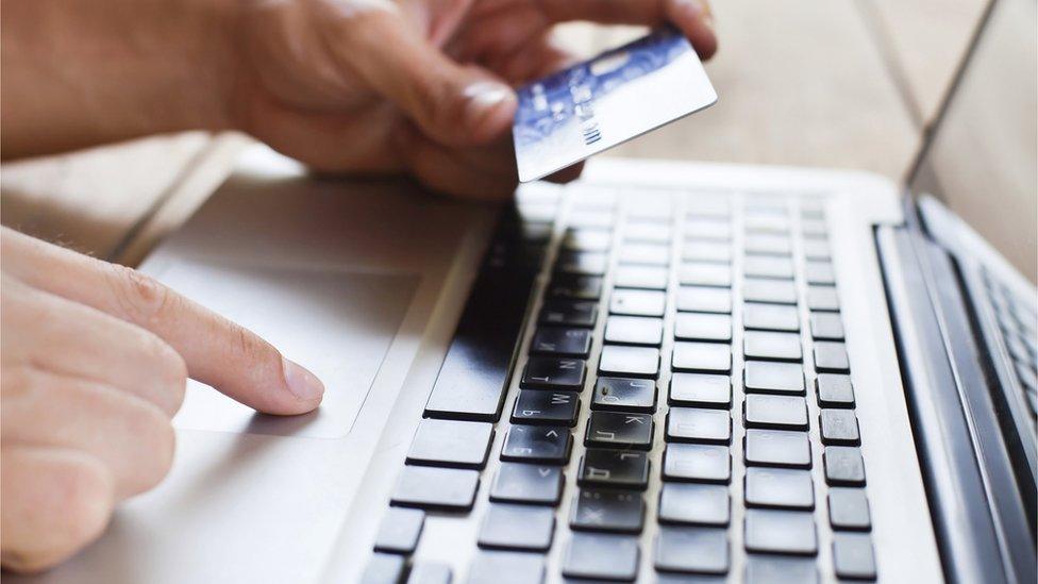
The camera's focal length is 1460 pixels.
dist the space bar @ (485, 338) to the credit card @ (607, 101): 9.9 cm
